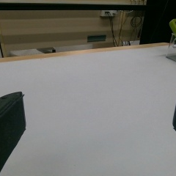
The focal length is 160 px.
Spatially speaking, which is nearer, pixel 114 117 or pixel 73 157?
pixel 73 157

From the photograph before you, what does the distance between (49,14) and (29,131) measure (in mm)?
1358

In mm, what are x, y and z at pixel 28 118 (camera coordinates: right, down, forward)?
(-90, 46, 235)

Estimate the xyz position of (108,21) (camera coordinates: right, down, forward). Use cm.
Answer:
(20.9, -67.2, 161.8)

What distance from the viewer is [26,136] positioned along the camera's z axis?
0.206 meters

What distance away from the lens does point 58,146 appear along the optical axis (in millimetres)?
195

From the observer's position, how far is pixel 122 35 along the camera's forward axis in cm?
176.6

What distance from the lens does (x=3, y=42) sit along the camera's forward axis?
1313 mm

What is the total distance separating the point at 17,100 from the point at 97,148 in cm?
14.4

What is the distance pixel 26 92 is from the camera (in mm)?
293

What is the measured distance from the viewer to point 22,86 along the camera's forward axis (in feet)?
1.024

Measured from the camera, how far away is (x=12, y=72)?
1.187ft

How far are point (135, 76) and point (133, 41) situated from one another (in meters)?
1.624

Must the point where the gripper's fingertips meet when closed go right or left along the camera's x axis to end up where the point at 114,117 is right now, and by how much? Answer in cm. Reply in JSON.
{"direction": "right", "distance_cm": 3.6}

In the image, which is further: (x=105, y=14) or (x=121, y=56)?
(x=105, y=14)

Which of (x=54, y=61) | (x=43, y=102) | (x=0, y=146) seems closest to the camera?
(x=0, y=146)

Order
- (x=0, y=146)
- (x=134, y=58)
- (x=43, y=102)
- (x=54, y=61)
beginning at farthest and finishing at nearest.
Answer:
(x=134, y=58)
(x=54, y=61)
(x=43, y=102)
(x=0, y=146)

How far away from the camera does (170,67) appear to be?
0.439 meters

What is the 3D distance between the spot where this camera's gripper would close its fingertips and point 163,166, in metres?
0.132

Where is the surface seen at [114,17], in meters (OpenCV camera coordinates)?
(0.269, -0.710, 1.620)

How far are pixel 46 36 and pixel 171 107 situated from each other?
4.492 feet

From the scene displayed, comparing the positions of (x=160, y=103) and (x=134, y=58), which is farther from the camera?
(x=134, y=58)

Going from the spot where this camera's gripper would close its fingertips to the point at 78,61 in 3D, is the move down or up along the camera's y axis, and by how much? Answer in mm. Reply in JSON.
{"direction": "up", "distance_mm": 79}

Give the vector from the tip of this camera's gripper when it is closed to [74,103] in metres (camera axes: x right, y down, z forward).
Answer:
(-0.029, 0.020, 0.159)

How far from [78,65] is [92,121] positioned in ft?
0.691

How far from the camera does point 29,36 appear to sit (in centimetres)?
137.3

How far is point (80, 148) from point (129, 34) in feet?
5.901
